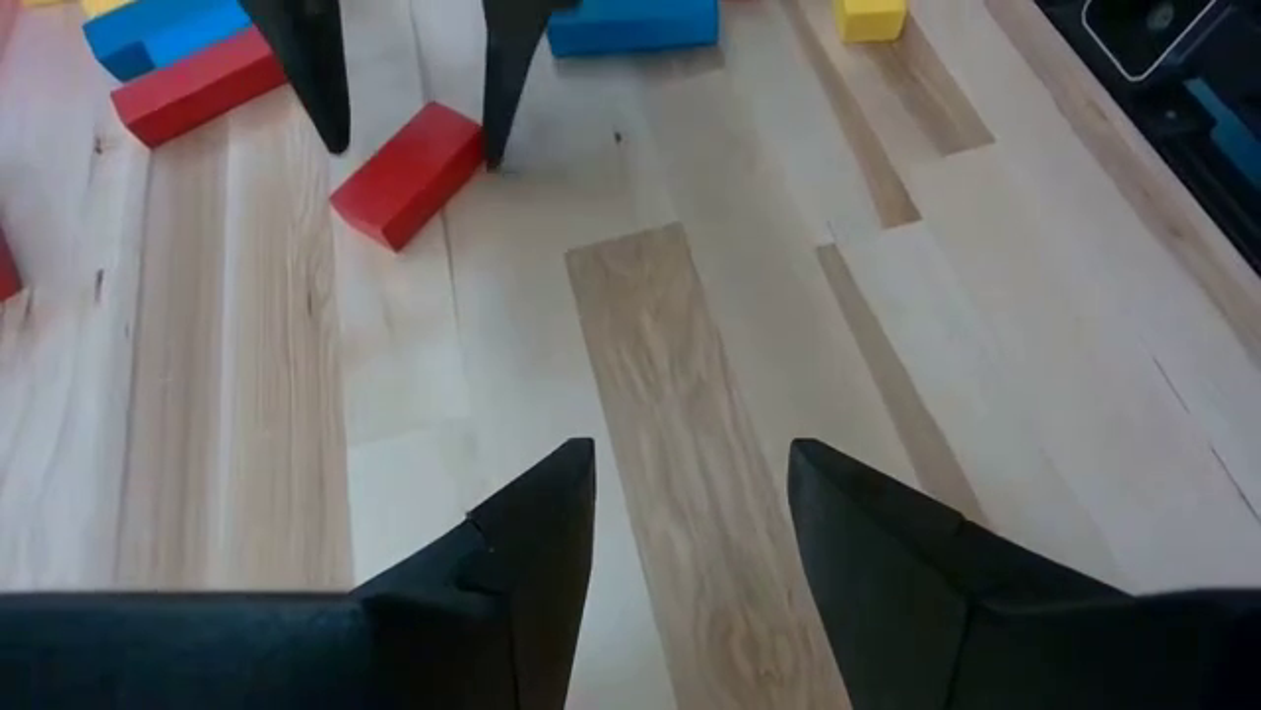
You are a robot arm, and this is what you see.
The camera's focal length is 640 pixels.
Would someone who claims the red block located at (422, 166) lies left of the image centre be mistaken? no
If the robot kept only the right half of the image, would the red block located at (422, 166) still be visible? no
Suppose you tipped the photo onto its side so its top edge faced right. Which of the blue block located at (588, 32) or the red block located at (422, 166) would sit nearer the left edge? the red block
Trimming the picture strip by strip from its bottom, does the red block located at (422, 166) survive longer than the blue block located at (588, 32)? no
